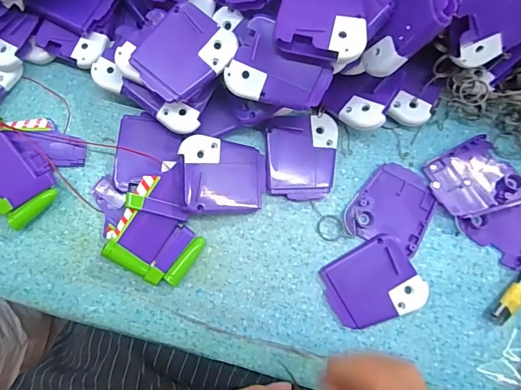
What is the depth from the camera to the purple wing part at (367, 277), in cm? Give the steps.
Edges: (333, 313), (413, 266)
Physical span across the view ≈ 6.4 cm
Apparent span = √((413 - 333)² + (313 - 266)²) = 93 px
Focal length ≈ 410 px
Depth = focal length × physical span / apparent span = 410 × 6.4 / 93 = 28.2 cm
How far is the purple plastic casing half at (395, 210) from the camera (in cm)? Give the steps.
Edges: (399, 165), (366, 241)
Physical span across the view ≈ 5.9 cm
Apparent span = √((399 - 366)² + (241 - 165)²) = 83 px
Depth = focal length × physical span / apparent span = 410 × 5.9 / 83 = 29.1 cm
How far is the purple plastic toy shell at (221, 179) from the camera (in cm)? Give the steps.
Edges: (183, 174), (265, 174)
Physical span across the view ≈ 5.7 cm
Apparent span = 265 - 183 = 82 px
Depth = focal length × physical span / apparent span = 410 × 5.7 / 82 = 28.5 cm
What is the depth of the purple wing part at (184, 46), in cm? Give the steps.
Edges: (214, 20), (150, 91)
Physical span across the view ≈ 6.2 cm
Apparent span = √((214 - 150)² + (91 - 20)²) = 96 px
Depth = focal length × physical span / apparent span = 410 × 6.2 / 96 = 26.5 cm
